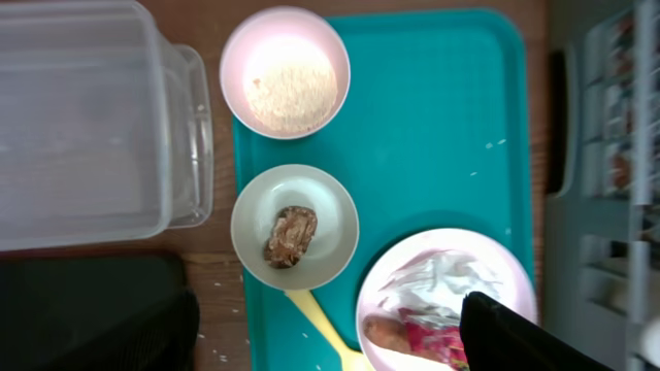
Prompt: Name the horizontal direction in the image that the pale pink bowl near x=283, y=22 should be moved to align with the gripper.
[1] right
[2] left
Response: 1

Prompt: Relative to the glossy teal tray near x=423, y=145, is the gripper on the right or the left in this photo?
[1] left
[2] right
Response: 1

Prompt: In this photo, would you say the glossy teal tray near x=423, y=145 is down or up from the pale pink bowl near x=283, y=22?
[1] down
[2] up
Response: 1

